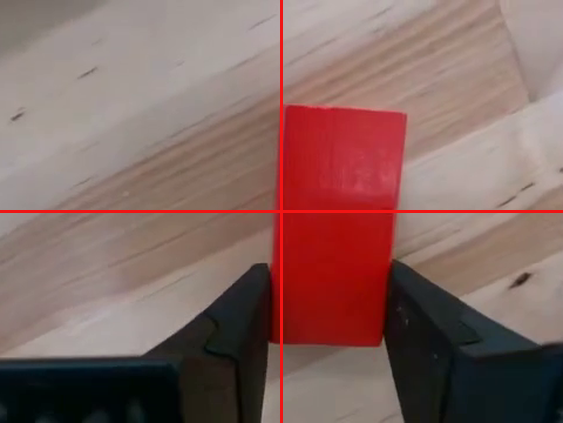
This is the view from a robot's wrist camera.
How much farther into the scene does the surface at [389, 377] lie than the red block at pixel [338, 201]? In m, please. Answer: Something like 0.029 m.
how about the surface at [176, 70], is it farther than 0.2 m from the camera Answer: no
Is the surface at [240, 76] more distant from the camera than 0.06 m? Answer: yes
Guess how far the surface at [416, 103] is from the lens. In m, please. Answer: I'd say 0.109 m.
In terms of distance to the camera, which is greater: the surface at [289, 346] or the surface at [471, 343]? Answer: The surface at [289, 346] is deeper.
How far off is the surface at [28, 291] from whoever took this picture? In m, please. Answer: It's about 0.113 m away.
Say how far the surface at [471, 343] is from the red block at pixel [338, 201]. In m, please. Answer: 0.042 m
